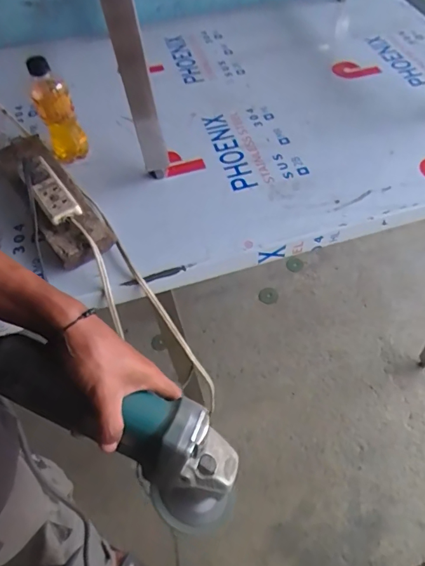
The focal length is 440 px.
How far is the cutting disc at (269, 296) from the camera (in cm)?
162.5
